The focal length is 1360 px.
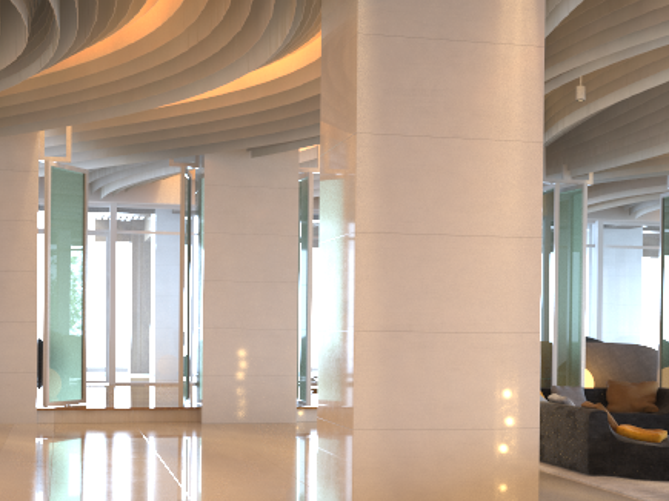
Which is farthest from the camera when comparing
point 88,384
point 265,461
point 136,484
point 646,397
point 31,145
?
point 88,384

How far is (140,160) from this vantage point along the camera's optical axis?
19.0m

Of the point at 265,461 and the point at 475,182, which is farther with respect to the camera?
the point at 265,461

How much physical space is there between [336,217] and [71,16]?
143 inches

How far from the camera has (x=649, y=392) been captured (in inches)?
630

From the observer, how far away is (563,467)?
1224cm

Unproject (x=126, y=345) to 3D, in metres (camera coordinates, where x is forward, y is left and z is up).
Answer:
(25.39, 3.80, -1.75)

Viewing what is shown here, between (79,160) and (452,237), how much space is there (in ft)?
38.8

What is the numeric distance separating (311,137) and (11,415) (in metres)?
5.29

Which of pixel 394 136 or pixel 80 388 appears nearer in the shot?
pixel 394 136

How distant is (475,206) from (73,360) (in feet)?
35.6

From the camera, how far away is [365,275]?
864cm

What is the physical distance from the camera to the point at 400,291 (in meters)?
8.68

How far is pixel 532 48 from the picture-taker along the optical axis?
29.3 feet

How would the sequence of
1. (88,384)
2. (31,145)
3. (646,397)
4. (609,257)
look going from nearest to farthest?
(646,397), (31,145), (88,384), (609,257)

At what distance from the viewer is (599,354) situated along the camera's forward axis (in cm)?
2224

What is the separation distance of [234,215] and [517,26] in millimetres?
9629

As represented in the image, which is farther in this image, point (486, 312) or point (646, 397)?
point (646, 397)

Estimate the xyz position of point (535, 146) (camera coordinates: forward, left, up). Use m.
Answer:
(8.91, -1.32, 0.68)

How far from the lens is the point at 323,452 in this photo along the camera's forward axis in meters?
9.52

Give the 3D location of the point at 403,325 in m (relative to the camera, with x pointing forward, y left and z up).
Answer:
(8.67, -0.44, -0.48)

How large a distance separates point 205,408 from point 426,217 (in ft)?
32.0

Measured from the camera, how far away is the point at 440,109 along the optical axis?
8795 millimetres
